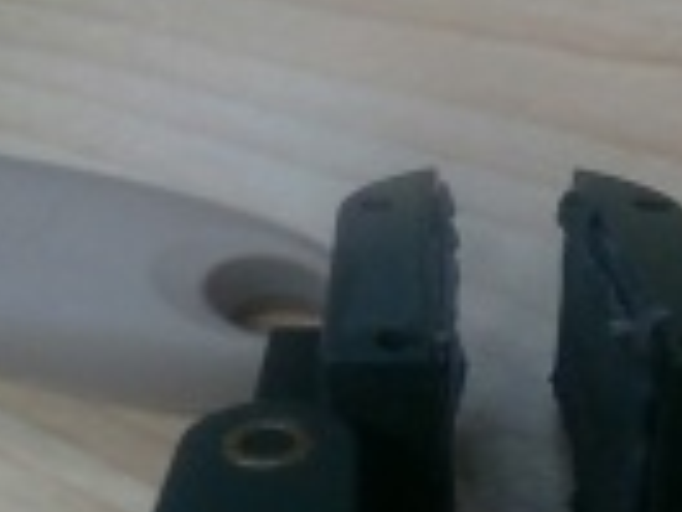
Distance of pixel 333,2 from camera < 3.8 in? no
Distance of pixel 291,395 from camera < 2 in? no
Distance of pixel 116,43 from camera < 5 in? no
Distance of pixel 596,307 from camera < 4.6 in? yes
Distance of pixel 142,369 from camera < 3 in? no
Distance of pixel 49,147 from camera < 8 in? yes
